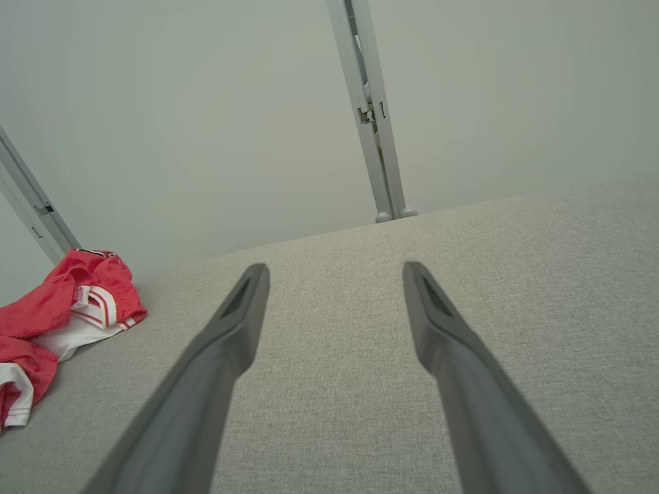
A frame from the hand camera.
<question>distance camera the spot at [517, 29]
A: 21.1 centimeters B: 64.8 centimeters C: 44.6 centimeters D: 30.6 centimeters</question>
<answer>B: 64.8 centimeters</answer>
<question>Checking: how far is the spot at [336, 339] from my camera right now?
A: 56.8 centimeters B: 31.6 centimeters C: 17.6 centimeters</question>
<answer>B: 31.6 centimeters</answer>
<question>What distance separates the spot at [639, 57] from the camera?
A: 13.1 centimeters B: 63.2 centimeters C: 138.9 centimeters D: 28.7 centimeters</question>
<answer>B: 63.2 centimeters</answer>
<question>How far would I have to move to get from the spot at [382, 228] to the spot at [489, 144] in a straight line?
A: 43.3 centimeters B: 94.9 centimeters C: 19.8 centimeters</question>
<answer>A: 43.3 centimeters</answer>
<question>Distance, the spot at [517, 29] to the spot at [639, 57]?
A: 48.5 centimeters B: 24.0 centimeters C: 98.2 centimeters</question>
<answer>B: 24.0 centimeters</answer>
